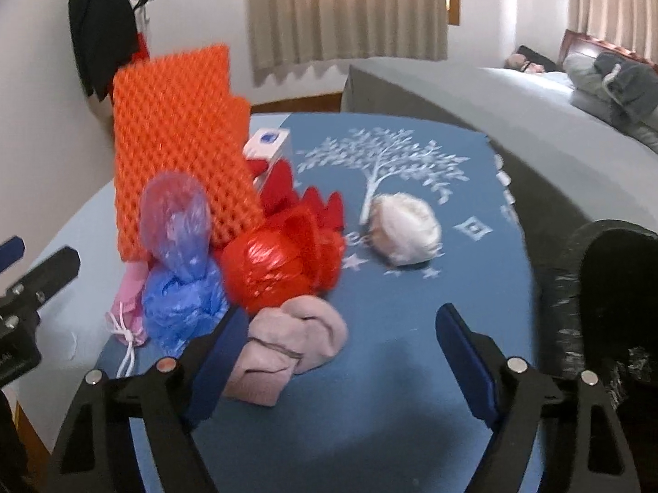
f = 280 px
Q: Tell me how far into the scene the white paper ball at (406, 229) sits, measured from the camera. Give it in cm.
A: ~18 cm
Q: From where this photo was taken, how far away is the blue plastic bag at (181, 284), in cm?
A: ~15 cm
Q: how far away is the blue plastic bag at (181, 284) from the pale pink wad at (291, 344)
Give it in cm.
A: ~8 cm
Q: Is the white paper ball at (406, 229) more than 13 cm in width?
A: no
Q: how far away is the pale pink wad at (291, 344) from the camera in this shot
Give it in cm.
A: ~13 cm
